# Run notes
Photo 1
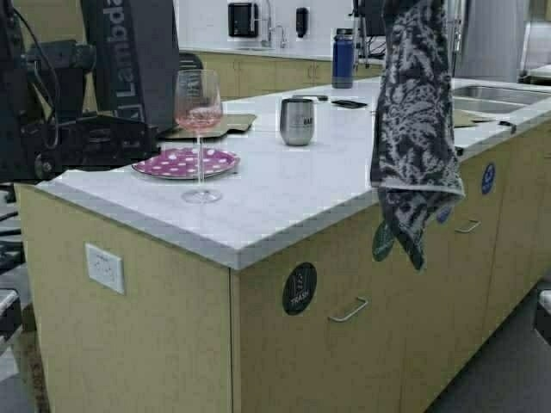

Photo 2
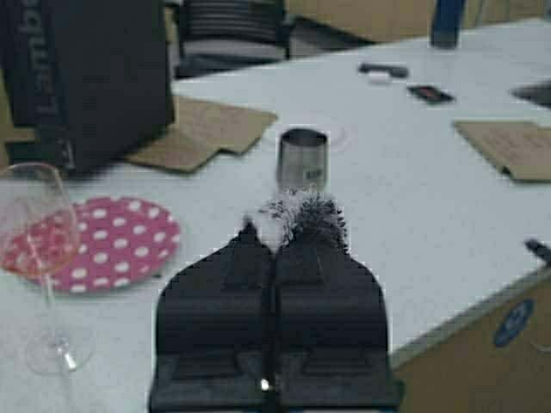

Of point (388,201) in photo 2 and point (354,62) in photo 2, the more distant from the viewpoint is point (354,62) in photo 2.
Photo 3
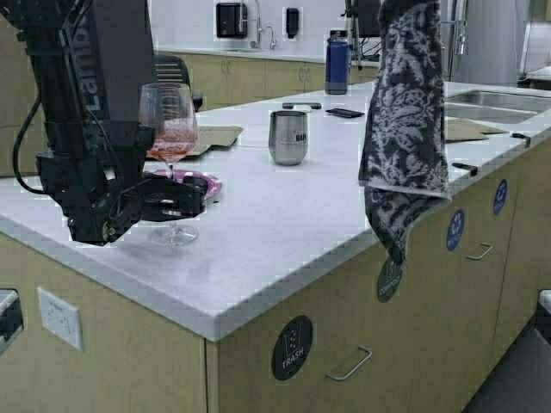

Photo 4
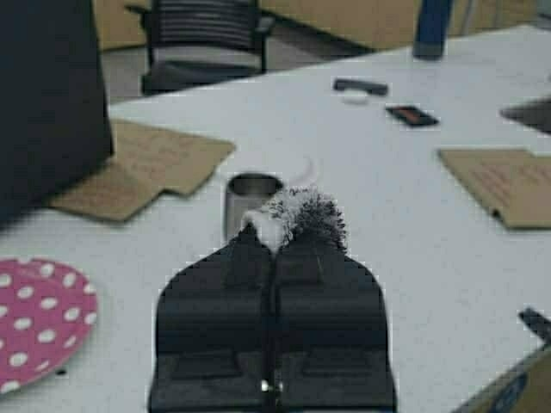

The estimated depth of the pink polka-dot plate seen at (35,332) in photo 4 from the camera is 0.582 meters.
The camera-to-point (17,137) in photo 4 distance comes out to 0.705 meters.
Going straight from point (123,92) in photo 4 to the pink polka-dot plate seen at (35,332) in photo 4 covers 2.968 meters.
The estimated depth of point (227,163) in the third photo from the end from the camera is 0.950 meters.
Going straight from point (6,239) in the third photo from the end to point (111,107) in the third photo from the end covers 0.452 meters.
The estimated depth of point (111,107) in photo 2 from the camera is 0.868 meters.
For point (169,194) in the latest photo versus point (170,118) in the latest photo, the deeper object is point (170,118) in the latest photo.
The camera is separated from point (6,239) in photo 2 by 0.454 meters.
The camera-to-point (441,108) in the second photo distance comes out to 1.229 meters.
